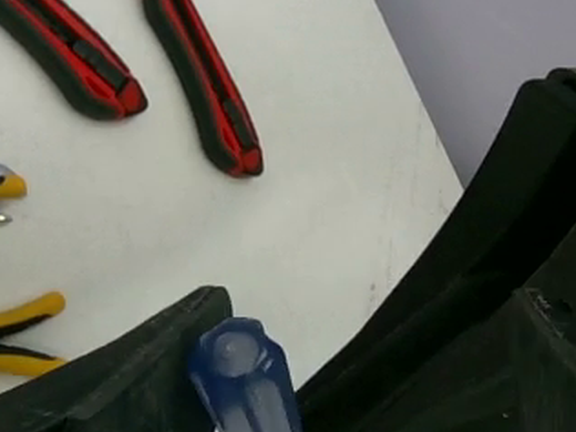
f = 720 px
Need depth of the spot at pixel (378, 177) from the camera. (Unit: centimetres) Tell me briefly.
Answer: Looks like 60.6 centimetres.
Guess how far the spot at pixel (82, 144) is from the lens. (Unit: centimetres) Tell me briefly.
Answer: Roughly 40.6 centimetres.
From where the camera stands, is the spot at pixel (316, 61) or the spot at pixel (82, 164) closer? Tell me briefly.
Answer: The spot at pixel (82, 164), by the look of it.
